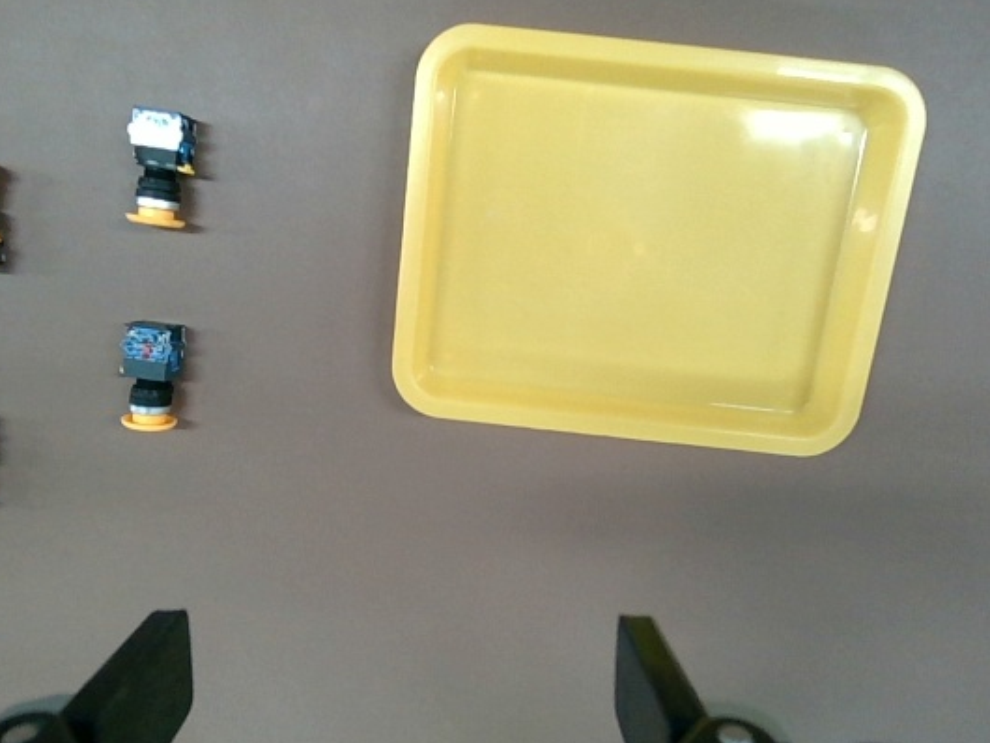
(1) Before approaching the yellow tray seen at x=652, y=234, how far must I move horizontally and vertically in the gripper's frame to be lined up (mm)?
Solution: 150 mm right / 114 mm up
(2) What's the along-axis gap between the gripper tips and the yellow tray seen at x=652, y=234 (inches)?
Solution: about 14.3 in
